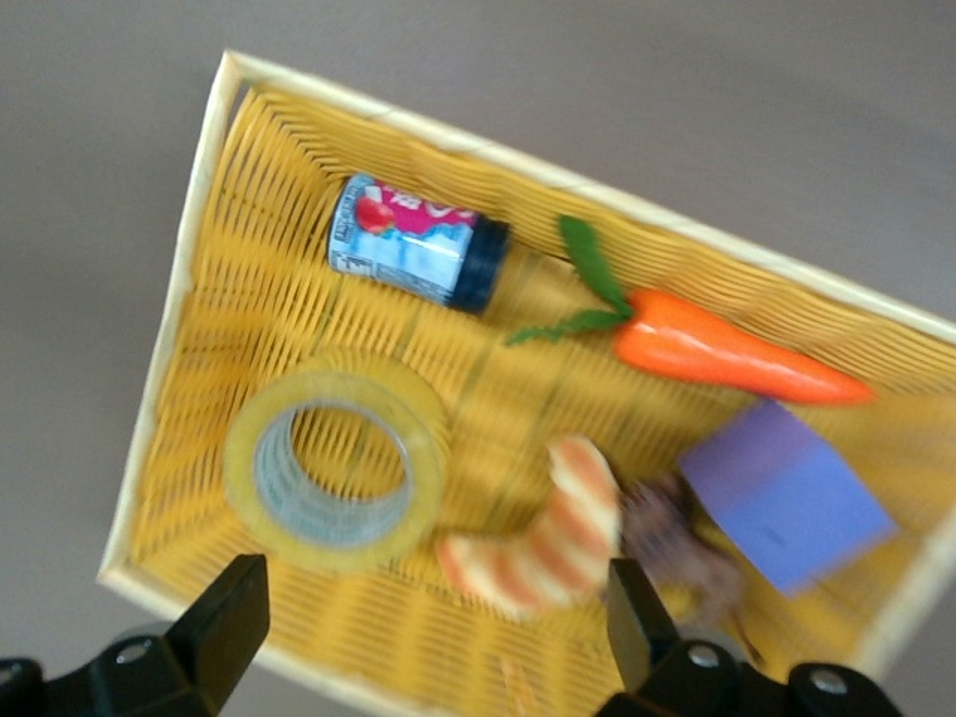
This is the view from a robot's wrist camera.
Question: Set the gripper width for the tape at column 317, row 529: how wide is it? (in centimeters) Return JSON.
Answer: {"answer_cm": 11.1}

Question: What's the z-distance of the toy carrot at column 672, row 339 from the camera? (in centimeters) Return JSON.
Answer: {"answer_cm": 27.7}

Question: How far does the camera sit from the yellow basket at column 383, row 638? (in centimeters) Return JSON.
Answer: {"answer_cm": 33.4}

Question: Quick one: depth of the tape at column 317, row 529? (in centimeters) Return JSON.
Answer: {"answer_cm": 31.5}

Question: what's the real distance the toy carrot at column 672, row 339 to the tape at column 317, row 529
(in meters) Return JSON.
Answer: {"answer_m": 0.212}

